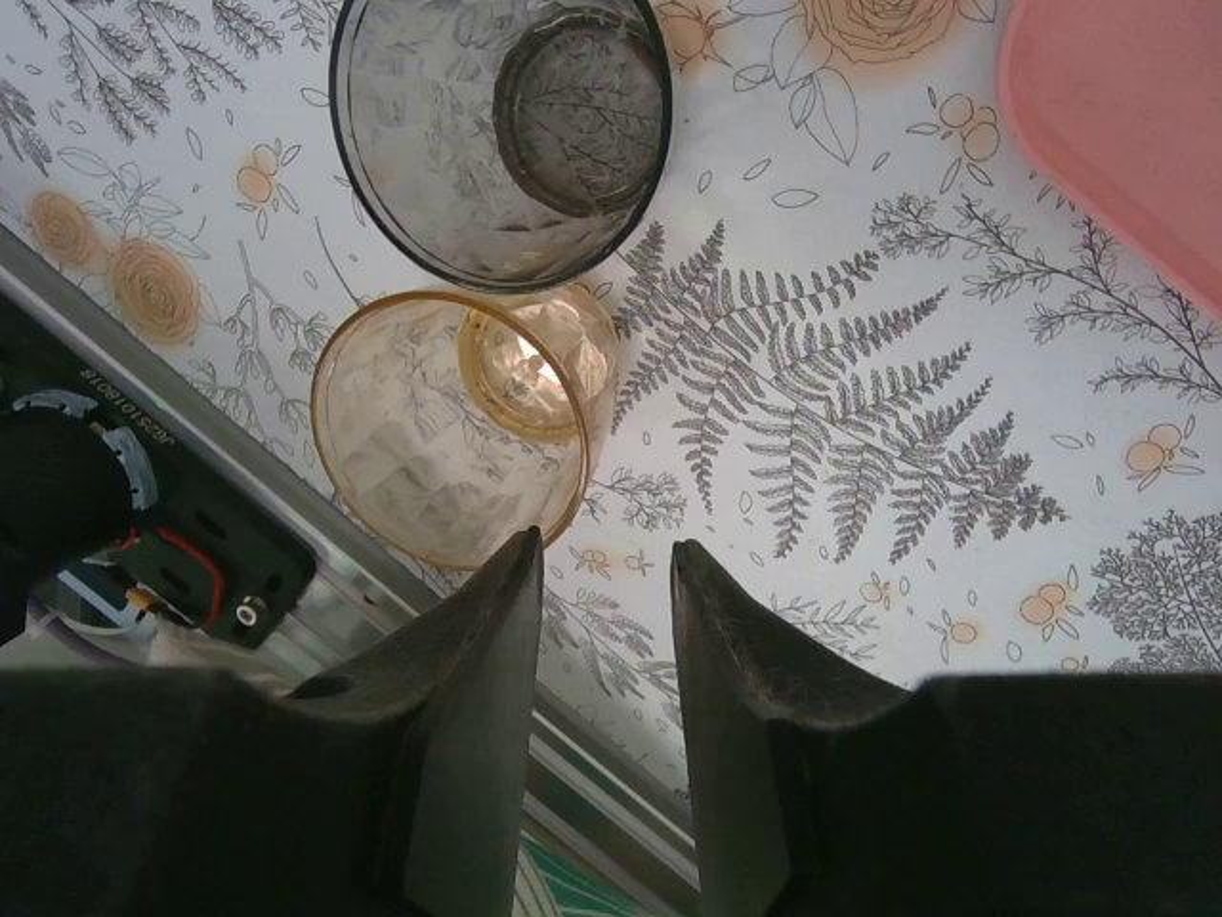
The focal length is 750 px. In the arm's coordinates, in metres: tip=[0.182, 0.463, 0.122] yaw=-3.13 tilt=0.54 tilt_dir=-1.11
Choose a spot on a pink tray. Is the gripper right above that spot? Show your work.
Pink tray: at (1110, 85)
Going straight down, the gripper lands at: (694, 394)
Error right in the picture ~ 0.102 m
Error up in the picture ~ 0.091 m
Picture right, in the arm's axes = (cos(yaw), sin(yaw)) = (cos(-3.13), sin(-3.13)) = (-1.000, -0.012)
Picture up, in the arm's axes = (-sin(yaw), cos(yaw)) = (0.012, -1.000)
Move = error right * picture right + error up * picture up = 0.102 * (-1.000, -0.012) + 0.091 * (0.012, -1.000) = (-0.101, -0.092) m
New position = tip + move = (0.182, 0.463) + (-0.101, -0.092) = (0.081, 0.371) m
Length of the move = sqrt((-0.101)**2 + (-0.092)**2) = 0.137 m
Lined up (within 0.02 m)? 0.137 >= 0.02, so no
